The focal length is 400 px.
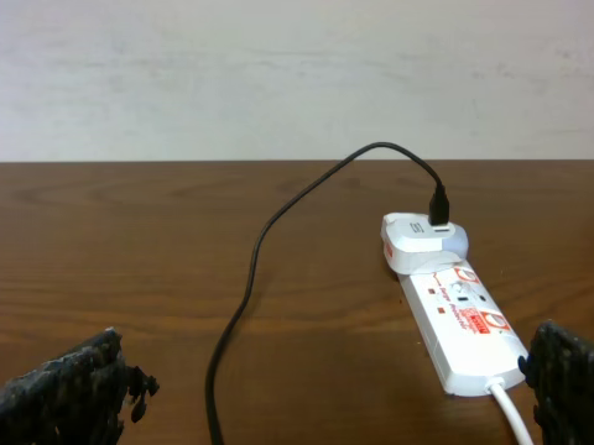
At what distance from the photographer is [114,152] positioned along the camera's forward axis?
613 millimetres

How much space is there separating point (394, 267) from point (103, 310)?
254 millimetres

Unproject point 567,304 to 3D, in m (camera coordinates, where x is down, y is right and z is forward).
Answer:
(0.074, 0.244, 0.347)

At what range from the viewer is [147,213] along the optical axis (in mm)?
491

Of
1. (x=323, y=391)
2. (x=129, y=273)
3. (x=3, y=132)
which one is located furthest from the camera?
(x=3, y=132)

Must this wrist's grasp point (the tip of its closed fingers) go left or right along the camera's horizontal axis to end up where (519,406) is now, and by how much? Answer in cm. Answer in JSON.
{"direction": "right", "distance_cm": 14.3}

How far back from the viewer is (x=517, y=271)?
1.278ft

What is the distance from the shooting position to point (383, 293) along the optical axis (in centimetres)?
36.4

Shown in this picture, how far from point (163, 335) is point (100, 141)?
1.293 feet

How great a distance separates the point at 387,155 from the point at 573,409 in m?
0.580

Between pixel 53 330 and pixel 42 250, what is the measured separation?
13.2 centimetres

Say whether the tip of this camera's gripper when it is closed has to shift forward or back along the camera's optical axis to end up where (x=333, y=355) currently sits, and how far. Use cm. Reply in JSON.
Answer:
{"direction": "forward", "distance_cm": 21.1}

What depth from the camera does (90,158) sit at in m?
0.617

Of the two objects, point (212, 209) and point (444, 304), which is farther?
point (212, 209)

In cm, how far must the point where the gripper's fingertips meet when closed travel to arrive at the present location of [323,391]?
20.3

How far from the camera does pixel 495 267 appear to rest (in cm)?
39.6

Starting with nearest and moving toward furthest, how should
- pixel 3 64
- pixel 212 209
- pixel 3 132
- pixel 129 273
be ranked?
pixel 129 273 < pixel 212 209 < pixel 3 64 < pixel 3 132

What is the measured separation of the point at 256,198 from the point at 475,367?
33.4 centimetres

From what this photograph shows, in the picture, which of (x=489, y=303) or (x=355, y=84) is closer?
(x=489, y=303)

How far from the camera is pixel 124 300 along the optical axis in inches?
14.16

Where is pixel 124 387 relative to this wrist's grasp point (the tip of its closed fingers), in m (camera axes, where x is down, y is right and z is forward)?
(0.006, -0.046, 0.005)

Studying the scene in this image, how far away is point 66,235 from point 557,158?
719 mm

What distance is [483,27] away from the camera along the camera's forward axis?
0.536m

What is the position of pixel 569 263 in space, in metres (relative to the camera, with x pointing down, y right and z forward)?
(0.043, 0.282, 0.398)

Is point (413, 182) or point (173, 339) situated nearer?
point (173, 339)

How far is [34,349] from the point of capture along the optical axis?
12.41 inches

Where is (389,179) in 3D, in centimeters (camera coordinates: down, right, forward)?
(-6.1, 13.2, 56.5)
